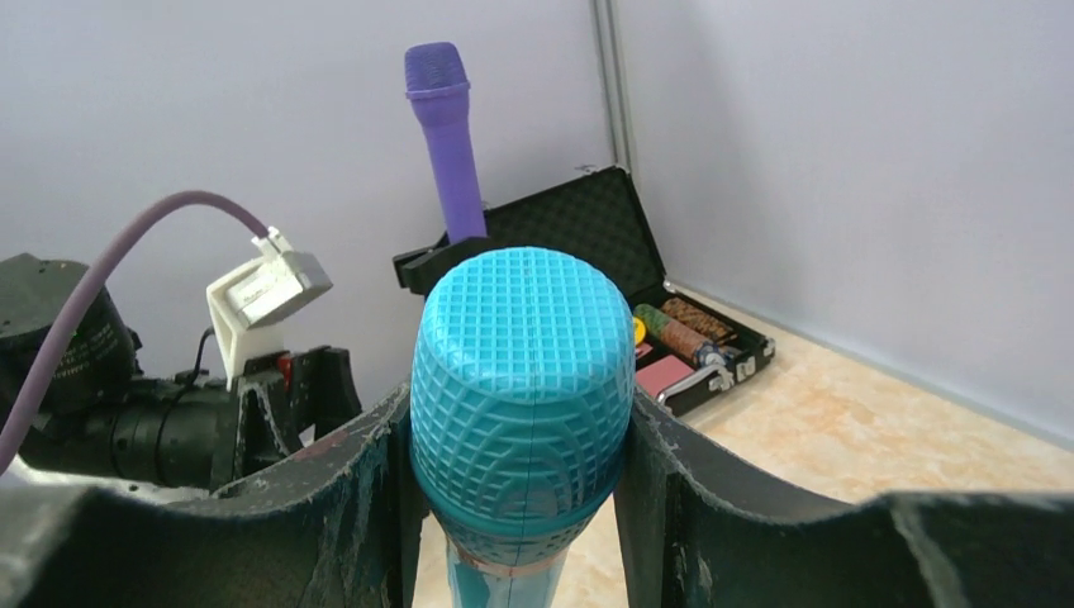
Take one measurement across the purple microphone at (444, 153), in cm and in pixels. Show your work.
Actual span ≈ 15.0 cm
Edge pixels: (432, 44), (455, 241)
Span in pixels = √((455 - 432)² + (241 - 44)²) = 198 px
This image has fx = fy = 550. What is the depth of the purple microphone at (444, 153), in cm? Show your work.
Distance from the camera = focal length · actual span / span in pixels = 550 · 15.0 / 198 = 41.7 cm
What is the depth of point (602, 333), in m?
0.087
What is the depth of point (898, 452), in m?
0.562
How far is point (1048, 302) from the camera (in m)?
0.522
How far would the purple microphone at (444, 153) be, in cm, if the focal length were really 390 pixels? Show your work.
Distance from the camera = focal length · actual span / span in pixels = 390 · 15.0 / 198 = 29.5 cm
